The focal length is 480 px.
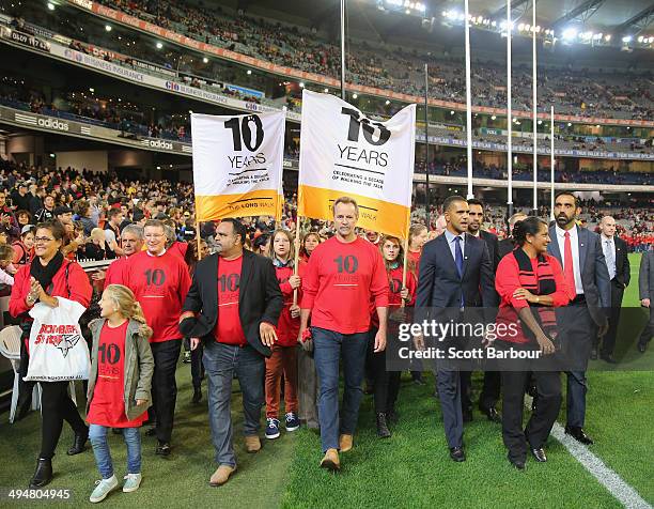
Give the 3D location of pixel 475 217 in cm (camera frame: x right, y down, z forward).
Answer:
(148, -37, 477)

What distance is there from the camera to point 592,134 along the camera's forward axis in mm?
52594

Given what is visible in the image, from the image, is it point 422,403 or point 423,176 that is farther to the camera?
point 423,176

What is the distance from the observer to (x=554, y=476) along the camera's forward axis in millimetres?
3438

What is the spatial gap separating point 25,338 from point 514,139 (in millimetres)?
50771

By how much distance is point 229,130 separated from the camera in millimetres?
4836

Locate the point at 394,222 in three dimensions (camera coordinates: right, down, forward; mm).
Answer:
(632, -294, 4441)

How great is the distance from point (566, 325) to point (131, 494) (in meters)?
3.60

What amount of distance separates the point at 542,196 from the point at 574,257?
49.5 m

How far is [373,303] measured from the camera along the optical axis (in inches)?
164

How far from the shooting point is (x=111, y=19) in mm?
26234

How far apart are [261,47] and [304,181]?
36265 millimetres

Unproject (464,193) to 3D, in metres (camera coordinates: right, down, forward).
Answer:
(13.45, -6.02, 46.69)

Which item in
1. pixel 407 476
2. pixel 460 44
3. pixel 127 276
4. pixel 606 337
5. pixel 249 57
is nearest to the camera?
pixel 407 476

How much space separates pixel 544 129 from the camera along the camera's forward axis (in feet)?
166

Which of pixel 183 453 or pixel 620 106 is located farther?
pixel 620 106

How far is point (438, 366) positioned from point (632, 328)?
569cm

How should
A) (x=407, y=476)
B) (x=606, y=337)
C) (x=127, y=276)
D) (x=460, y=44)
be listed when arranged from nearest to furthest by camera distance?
(x=407, y=476), (x=127, y=276), (x=606, y=337), (x=460, y=44)

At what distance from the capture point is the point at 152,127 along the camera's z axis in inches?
1110

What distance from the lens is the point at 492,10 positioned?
4566cm

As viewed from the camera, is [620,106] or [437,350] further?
[620,106]

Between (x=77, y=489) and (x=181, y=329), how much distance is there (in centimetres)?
133

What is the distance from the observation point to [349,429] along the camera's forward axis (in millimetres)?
4008
